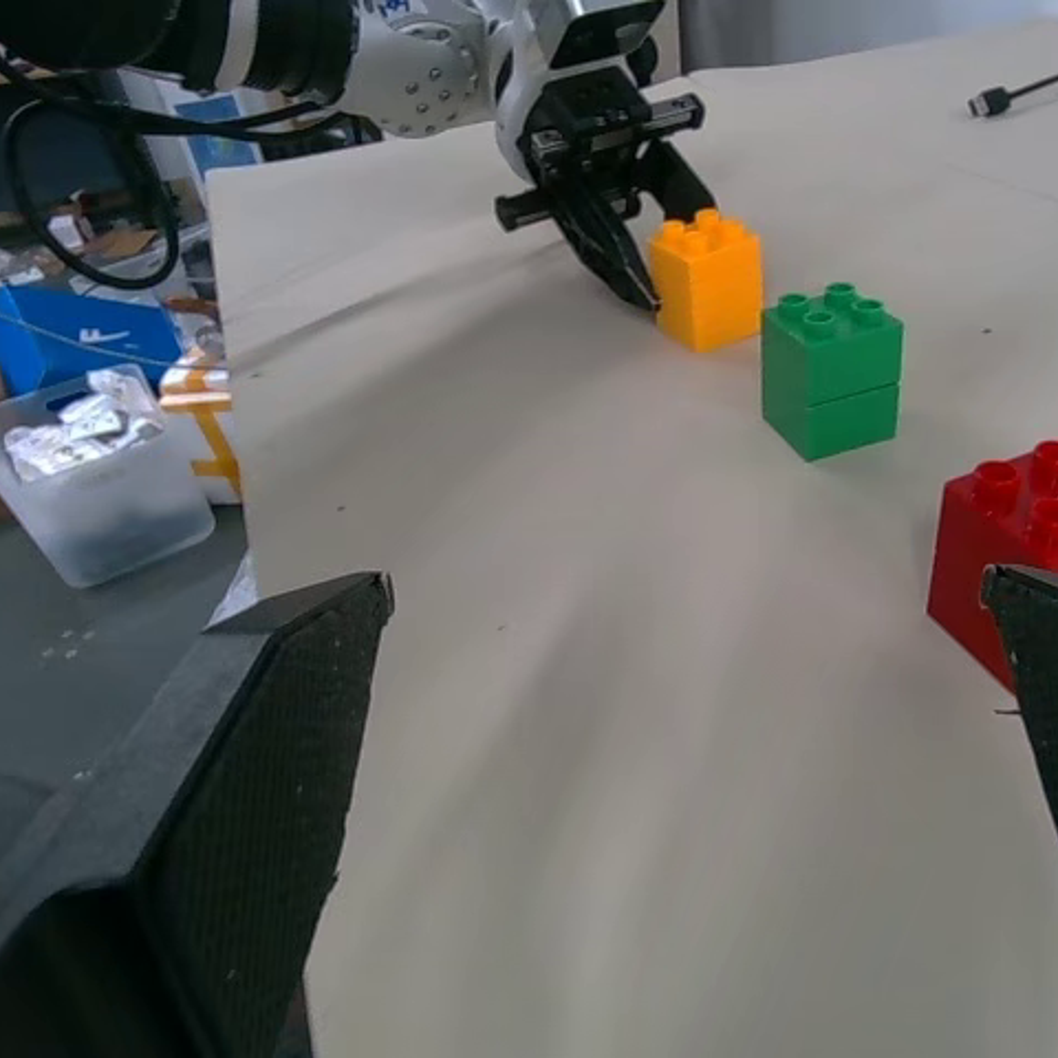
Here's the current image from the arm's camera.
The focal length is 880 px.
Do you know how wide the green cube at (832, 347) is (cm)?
4.1 centimeters
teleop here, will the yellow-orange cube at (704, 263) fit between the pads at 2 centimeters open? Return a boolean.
false
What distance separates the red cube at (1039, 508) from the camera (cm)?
17.0 centimeters
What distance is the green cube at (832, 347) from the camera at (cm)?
24.2 centimeters
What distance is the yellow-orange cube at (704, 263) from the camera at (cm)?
30.7 centimeters
